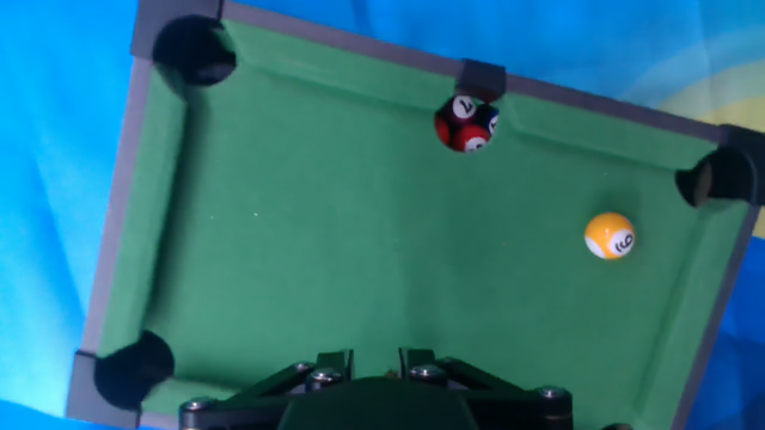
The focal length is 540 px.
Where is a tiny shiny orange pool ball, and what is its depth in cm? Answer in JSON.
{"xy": [610, 233], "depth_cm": 29.1}
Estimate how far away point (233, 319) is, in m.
0.31
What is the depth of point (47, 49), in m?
0.33
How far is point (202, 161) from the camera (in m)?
0.29
